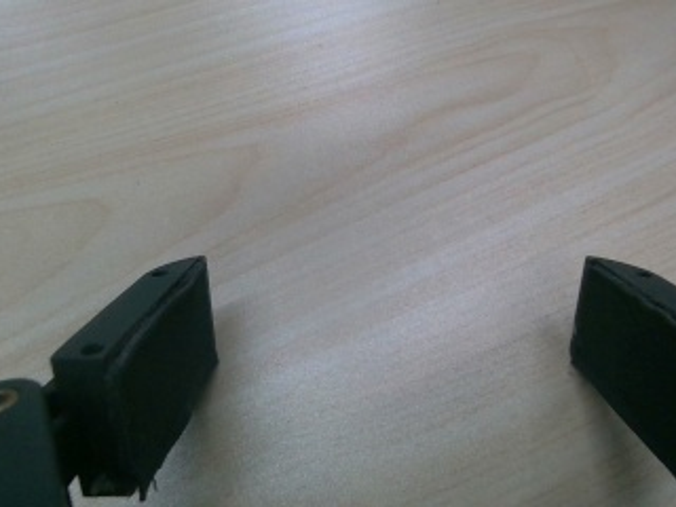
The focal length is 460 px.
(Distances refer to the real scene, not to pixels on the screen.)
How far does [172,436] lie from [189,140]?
0.092 m

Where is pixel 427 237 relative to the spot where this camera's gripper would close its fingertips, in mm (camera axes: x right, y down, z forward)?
(12, -12, 8)

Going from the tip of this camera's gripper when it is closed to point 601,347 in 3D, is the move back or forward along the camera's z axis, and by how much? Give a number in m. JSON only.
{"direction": "back", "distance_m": 0.030}

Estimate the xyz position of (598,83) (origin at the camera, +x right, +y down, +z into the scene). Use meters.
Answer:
(0.085, -0.055, 0.147)

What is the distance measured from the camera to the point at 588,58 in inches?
6.07

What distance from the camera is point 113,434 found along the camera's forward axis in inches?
2.50

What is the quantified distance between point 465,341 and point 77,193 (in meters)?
0.114

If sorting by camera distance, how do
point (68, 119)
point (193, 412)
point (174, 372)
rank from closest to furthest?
point (174, 372)
point (193, 412)
point (68, 119)

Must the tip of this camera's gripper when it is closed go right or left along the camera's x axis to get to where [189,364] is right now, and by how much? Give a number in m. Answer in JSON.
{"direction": "left", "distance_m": 0.039}

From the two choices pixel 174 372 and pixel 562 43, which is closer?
pixel 174 372

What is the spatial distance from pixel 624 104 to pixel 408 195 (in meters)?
0.078

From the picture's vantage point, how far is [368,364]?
10.7 cm

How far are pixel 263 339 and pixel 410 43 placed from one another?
0.112m

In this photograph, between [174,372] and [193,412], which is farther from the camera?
[193,412]

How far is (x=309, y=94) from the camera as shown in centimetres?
14.7

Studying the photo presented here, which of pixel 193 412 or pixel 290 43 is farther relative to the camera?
pixel 290 43

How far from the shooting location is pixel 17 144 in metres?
0.141

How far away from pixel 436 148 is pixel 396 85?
2.8cm

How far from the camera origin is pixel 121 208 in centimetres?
12.9

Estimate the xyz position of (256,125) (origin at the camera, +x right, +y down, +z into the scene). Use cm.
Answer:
(-2.5, -3.9, 14.1)

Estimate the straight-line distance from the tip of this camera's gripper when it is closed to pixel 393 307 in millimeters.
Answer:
6

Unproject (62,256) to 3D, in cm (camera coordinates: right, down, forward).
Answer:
(-7.2, 0.1, 12.1)

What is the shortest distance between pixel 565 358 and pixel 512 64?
0.099 meters

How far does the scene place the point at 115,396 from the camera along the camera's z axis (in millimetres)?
63

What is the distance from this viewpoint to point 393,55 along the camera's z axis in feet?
0.505

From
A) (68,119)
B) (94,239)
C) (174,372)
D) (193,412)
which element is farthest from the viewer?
(68,119)

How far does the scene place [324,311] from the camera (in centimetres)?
11.4
